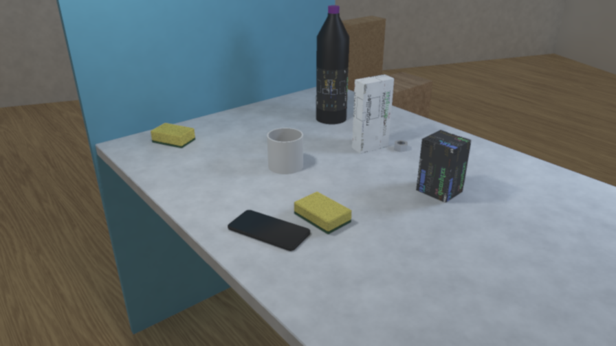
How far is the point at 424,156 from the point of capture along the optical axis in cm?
102.7

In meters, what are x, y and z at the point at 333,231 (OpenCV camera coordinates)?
(0.048, 0.108, 0.936)

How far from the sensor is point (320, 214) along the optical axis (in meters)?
0.939

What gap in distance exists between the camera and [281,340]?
5.134 feet

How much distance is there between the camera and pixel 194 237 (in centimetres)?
92.1

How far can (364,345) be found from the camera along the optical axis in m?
0.694

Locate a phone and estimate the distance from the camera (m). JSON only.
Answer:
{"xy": [269, 230], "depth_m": 0.928}

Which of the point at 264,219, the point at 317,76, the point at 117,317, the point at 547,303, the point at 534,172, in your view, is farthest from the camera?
the point at 117,317

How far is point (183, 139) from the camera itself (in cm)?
125.8

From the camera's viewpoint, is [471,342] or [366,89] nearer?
[471,342]

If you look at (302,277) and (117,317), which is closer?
(302,277)

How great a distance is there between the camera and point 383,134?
1.245m

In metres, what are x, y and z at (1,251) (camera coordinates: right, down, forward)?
(-1.207, 0.310, 1.972)

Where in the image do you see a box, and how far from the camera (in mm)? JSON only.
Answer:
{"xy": [443, 165], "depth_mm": 1001}

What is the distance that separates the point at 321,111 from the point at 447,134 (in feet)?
1.474

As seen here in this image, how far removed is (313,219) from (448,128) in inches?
23.79

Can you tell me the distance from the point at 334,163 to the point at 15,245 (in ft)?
4.971

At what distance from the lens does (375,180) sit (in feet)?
3.657

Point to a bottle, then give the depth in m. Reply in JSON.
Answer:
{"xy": [332, 69], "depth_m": 1.327}

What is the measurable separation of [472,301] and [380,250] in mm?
179

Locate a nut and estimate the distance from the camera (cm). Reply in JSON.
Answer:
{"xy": [401, 145], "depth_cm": 123.4}
